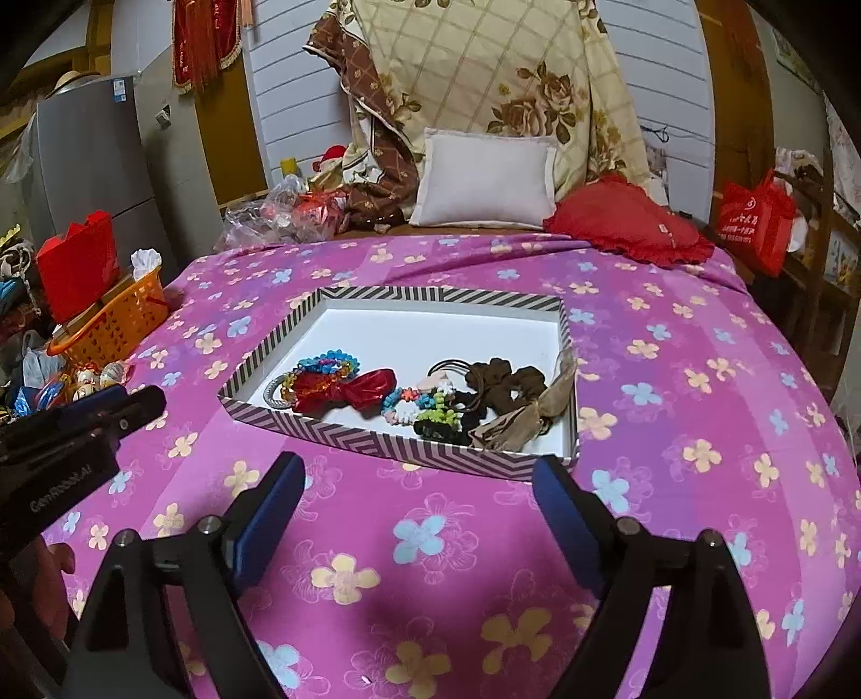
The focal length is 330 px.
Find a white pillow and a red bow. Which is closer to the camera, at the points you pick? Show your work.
White pillow: pixel (485, 180), depth ~ 79.5 cm
Red bow: pixel (315, 391), depth ~ 29.7 cm
Comparison: 29.7 < 79.5
Closer to the camera: red bow
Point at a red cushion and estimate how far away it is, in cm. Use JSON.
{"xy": [611, 214], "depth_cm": 57.4}
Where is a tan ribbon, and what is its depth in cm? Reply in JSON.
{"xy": [521, 426], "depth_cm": 22.8}
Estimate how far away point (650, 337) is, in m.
0.335
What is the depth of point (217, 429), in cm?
30.7
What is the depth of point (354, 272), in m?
0.571
